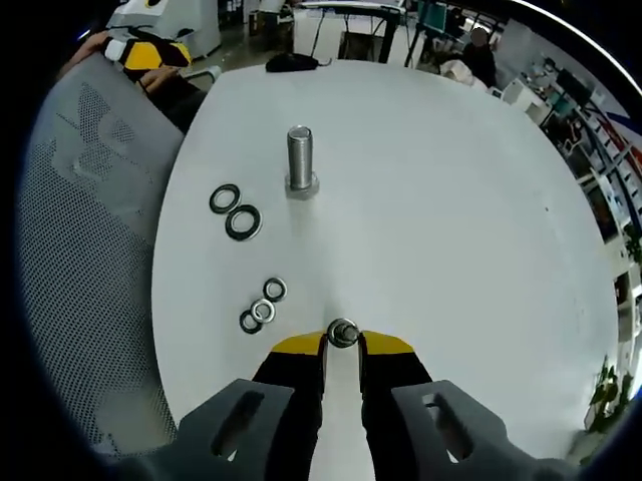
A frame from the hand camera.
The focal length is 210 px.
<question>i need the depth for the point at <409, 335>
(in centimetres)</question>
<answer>Close to 15.3 centimetres.</answer>
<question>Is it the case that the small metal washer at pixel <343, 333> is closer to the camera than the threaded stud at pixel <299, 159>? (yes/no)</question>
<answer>Yes.</answer>
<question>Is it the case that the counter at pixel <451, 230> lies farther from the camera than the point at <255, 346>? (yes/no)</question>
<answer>Yes.</answer>
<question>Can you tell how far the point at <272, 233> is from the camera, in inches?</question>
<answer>Depth: 7.1 inches.</answer>
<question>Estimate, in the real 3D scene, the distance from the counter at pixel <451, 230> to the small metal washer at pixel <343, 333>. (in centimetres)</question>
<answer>Straight line: 15.5 centimetres.</answer>
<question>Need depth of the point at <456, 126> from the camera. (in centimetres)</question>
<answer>Looks like 30.0 centimetres.</answer>
